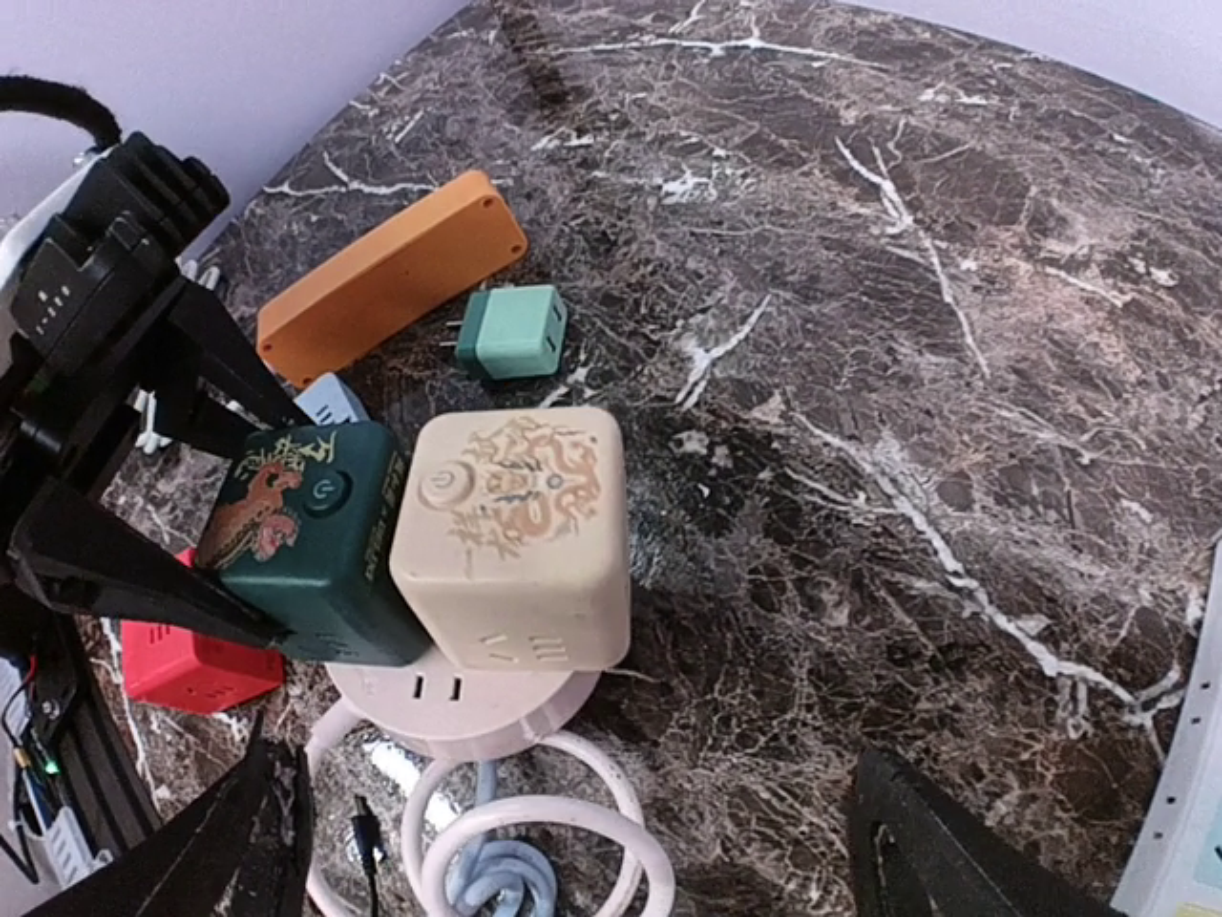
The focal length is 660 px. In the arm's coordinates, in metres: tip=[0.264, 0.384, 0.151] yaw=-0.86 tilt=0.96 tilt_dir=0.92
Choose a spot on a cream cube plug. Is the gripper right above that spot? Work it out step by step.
Cream cube plug: at (510, 535)
Spot straight below the gripper: (709, 779)
Error right in the image ≈ -0.029 m
Error up in the image ≈ 0.057 m
Image right, in the arm's axes = (cos(yaw), sin(yaw)) = (cos(-0.86), sin(-0.86)) = (0.652, -0.758)
Image up, in the arm's axes = (-sin(yaw), cos(yaw)) = (0.758, 0.652)
Move = error right · image right + error up · image up = -0.029 · (0.652, -0.758) + 0.057 · (0.758, 0.652) = (0.024, 0.059) m
Goal = tip + move = (0.264, 0.384) + (0.024, 0.059) = (0.288, 0.443) m
Distance to move = √(0.024² + 0.059²) = 0.064 m
Lined up (within 0.02 m)? 0.064 ≥ 0.02, so no
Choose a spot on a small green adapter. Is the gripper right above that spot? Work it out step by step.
Small green adapter: at (510, 339)
Spot straight below the gripper: (709, 779)
Error right in the image ≈ -0.074 m
Error up in the image ≈ 0.188 m
Image right, in the arm's axes = (cos(yaw), sin(yaw)) = (cos(-0.86), sin(-0.86)) = (0.652, -0.758)
Image up, in the arm's axes = (-sin(yaw), cos(yaw)) = (0.758, 0.652)
Move = error right · image right + error up · image up = -0.074 · (0.652, -0.758) + 0.188 · (0.758, 0.652) = (0.094, 0.179) m
Goal = tip + move = (0.264, 0.384) + (0.094, 0.179) = (0.358, 0.563) m
Distance to move = √(0.094² + 0.179²) = 0.202 m
Lined up (within 0.02 m)? 0.202 ≥ 0.02, so no
